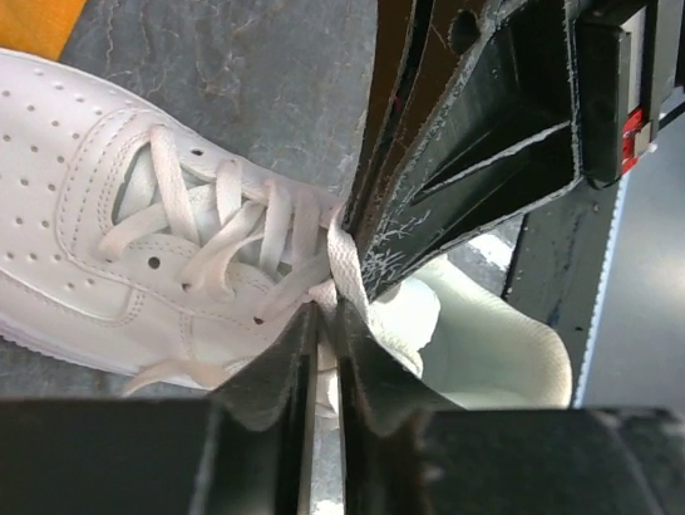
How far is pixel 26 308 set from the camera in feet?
0.531

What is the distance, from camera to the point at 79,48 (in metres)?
0.210

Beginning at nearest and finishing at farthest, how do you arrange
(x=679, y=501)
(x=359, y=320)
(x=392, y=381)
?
(x=679, y=501) < (x=392, y=381) < (x=359, y=320)

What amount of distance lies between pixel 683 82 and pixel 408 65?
385mm

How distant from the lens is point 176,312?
16.4cm

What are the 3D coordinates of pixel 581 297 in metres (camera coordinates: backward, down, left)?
(-0.428, 0.034, -0.207)

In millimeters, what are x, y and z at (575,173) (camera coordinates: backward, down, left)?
(-150, -25, -71)

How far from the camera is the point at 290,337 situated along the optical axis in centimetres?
11.5

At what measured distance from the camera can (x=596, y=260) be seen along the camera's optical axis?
17.56 inches

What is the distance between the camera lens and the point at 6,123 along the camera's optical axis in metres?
0.146

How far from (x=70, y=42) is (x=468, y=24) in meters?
0.180

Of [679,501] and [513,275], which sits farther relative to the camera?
[513,275]

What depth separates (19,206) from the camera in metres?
0.147

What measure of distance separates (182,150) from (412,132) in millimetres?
78

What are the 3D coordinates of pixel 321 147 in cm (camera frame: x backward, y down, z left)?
(-28.2, -6.3, 1.2)

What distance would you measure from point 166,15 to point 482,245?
0.824 ft

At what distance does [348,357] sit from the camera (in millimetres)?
102

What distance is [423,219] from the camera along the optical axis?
0.146 meters

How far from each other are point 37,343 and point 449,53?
0.170m

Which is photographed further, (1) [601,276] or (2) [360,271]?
(1) [601,276]

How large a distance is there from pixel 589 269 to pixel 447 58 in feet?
1.246

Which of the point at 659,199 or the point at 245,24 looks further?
the point at 659,199

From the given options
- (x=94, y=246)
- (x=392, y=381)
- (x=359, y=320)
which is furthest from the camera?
(x=94, y=246)
